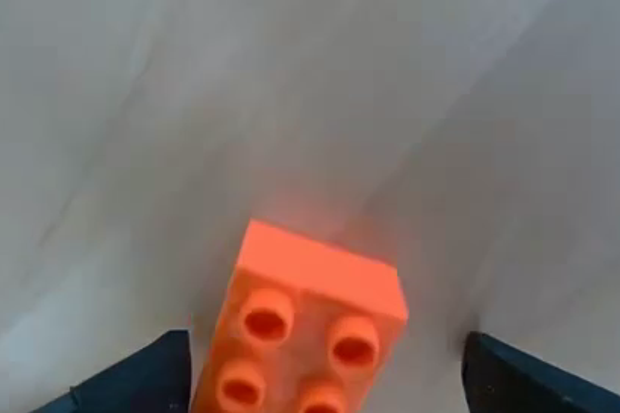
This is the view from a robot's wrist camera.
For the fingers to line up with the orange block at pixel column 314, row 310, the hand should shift 0.4 centimeters left.
